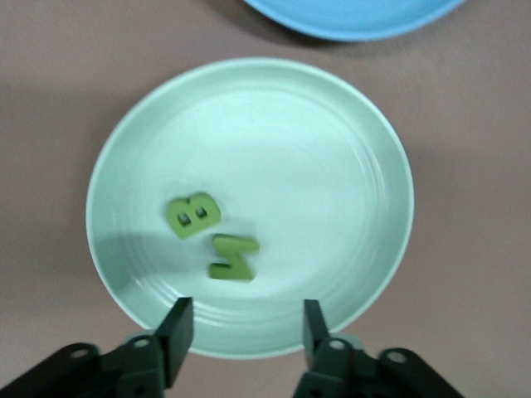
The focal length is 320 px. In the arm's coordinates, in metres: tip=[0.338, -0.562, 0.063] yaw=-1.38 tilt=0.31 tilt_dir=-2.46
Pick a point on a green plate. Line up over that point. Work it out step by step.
Green plate: pixel (299, 162)
Spot straight below the gripper: (239, 266)
Error right in the picture ~ 0.042 m
Error up in the picture ~ 0.068 m
Picture right, in the arm's axes = (cos(yaw), sin(yaw)) = (cos(-1.38), sin(-1.38)) = (0.190, -0.982)
Picture up, in the arm's axes = (-sin(yaw), cos(yaw)) = (0.982, 0.190)
Move = error right * picture right + error up * picture up = 0.042 * (0.190, -0.982) + 0.068 * (0.982, 0.190) = (0.075, -0.028) m
Goal = tip + move = (0.338, -0.562) + (0.075, -0.028) = (0.413, -0.590) m
Length of the move = sqrt(0.075**2 + (-0.028)**2) = 0.080 m
Lined up before the move (within 0.02 m)? 0.080 >= 0.02, so no
